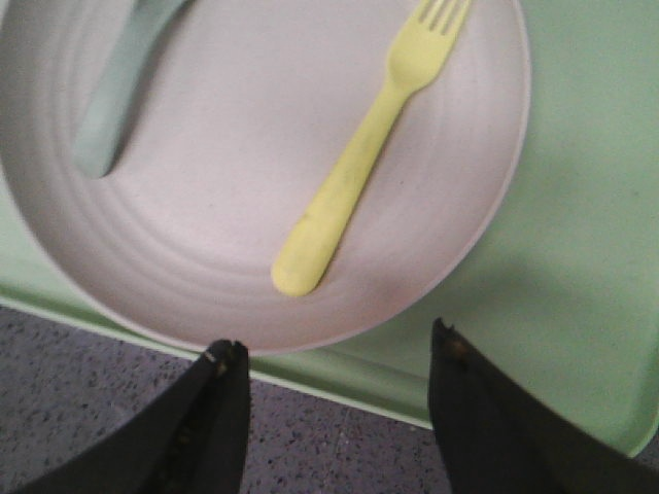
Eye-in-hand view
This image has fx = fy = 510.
**Question:** What lateral offset do the fingertips have to make up to be aligned with the small pale-yellow plastic fork at (419,50), in metres?
**Answer:** Right 0.040 metres.

**Question:** image from the wrist: is it up or down to get on the small pale-yellow plastic fork at (419,50)
**Answer:** Up.

**Question:** What's the z-distance of the small pale-yellow plastic fork at (419,50) from the camera, in metres?
**Answer:** 0.240 metres.

**Question:** What's the lateral misalignment of the light-green tray at (554,292) relative to the jaws, in metres?
**Answer:** Right 0.104 metres.

